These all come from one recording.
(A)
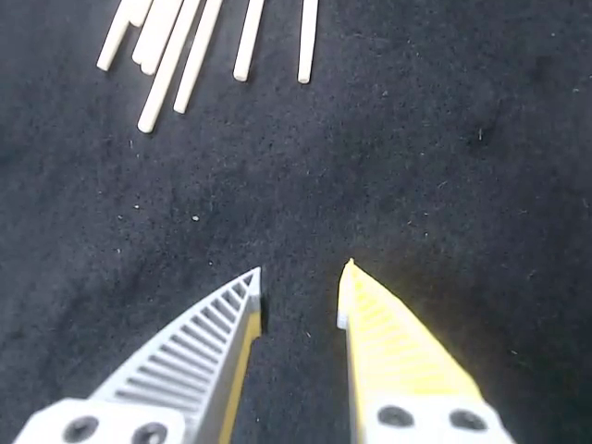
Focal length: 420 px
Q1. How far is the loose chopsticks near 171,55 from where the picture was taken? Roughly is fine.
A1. 18 centimeters

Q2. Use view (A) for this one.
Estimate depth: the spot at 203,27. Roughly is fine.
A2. 18 centimeters

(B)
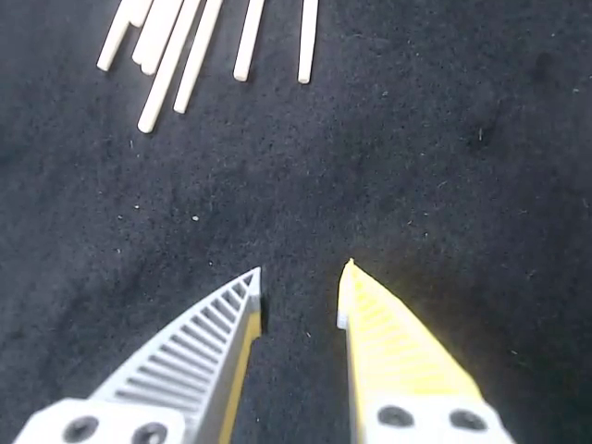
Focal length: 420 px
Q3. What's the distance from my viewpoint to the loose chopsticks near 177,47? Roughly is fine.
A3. 18 centimeters

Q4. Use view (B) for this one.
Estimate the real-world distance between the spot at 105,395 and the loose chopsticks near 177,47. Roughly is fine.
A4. 15 centimeters

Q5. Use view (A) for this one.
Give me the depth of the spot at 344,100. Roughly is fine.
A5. 17 centimeters

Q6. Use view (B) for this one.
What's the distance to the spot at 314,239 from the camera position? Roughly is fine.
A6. 16 centimeters

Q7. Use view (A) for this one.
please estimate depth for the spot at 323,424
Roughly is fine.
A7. 15 centimeters

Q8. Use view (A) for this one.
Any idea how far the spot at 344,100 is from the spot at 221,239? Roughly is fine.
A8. 7 centimeters

